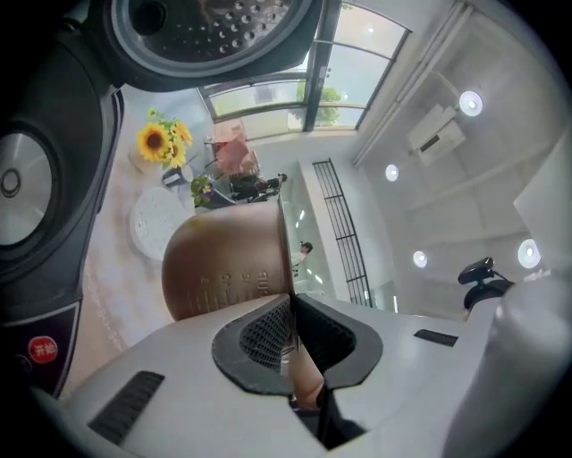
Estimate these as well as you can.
(1) Say the depth of point (x=292, y=172).
Options: 549 centimeters | 286 centimeters
Solution: 549 centimeters
(2) How far back from the lens is point (x=239, y=156)?
Options: 216 centimeters | 118 centimeters
Solution: 216 centimeters
(3) how far point (x=311, y=214) from point (x=300, y=235)
Options: 201 centimeters | 713 centimeters | 107 centimeters | 379 centimeters
Solution: 201 centimeters
(4) Could you check if point (x=252, y=169) is closer to the camera than 170 centimeters?
Options: Yes | No
Solution: No
